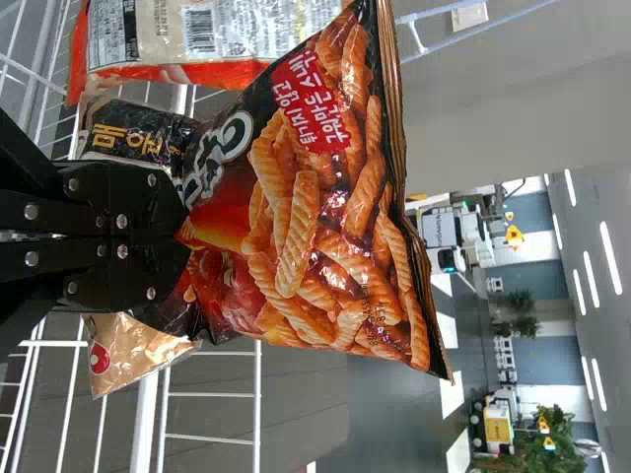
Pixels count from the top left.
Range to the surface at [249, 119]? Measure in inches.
About 6.1 in from the camera.
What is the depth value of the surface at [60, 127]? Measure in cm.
45.1 cm from the camera.
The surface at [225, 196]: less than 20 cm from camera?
yep
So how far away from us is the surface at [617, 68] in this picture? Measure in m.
That's 1.165 m.
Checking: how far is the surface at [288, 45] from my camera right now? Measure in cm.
Close to 26.8 cm.
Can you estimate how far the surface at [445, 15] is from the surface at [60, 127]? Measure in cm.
Roughly 142.0 cm.
